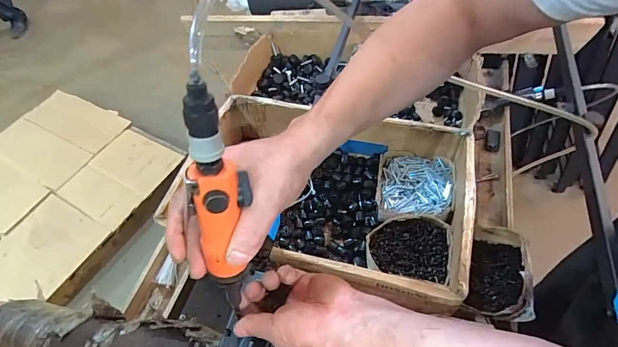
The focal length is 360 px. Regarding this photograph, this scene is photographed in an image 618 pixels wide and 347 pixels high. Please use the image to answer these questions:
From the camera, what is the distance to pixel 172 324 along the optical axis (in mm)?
523

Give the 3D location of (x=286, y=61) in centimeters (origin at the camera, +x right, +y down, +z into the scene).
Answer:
(-6.7, -33.5, 108.8)

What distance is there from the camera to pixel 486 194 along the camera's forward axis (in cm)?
87.6

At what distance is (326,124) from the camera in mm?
343

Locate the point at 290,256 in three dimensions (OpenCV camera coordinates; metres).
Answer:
(-0.029, 0.130, 0.568)

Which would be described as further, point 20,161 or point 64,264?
point 20,161

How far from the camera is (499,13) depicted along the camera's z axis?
1.143 feet

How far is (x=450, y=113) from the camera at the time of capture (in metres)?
0.936

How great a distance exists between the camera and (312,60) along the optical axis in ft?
3.526

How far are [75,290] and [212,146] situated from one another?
4.846ft

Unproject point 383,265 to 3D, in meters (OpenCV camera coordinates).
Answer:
(0.135, 0.167, 0.660)

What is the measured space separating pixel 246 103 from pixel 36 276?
1.186 m

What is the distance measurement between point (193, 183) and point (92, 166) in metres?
1.751

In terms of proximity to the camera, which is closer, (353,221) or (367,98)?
(367,98)

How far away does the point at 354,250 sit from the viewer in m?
0.726

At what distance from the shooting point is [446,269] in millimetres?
633

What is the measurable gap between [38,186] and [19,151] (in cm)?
28.2

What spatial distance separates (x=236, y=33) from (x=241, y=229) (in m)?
0.899

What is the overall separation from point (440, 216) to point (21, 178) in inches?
78.69

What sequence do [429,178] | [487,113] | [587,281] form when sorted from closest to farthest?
[587,281]
[429,178]
[487,113]

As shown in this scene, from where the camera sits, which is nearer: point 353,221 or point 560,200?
point 353,221

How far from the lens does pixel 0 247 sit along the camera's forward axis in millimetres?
1472

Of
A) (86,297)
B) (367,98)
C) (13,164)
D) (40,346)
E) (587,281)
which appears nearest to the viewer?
(367,98)
